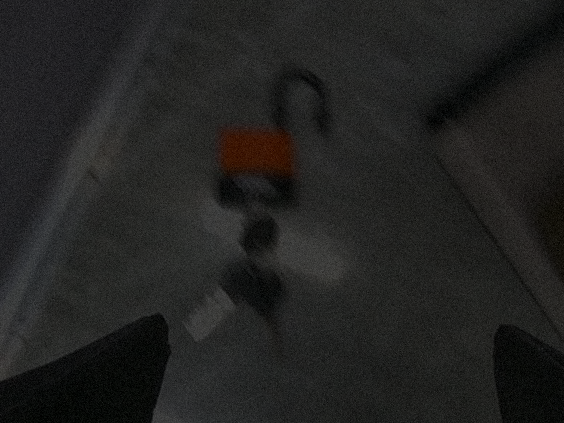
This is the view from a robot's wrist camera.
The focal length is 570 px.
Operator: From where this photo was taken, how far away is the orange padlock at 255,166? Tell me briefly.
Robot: Looks like 331 mm.
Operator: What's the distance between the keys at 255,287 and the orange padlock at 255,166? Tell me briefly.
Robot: Looks like 70 mm.
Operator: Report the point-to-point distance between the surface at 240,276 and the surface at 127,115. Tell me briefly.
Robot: Somewhere around 118 mm.
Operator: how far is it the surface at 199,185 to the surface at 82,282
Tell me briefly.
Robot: About 89 mm.
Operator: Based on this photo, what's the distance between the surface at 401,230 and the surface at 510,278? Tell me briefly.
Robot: Close to 76 mm.
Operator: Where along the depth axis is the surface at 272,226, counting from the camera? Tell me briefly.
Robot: About 345 mm from the camera.
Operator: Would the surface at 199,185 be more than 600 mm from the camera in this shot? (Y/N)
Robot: N
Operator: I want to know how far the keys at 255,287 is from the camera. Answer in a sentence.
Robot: That's 336 mm.
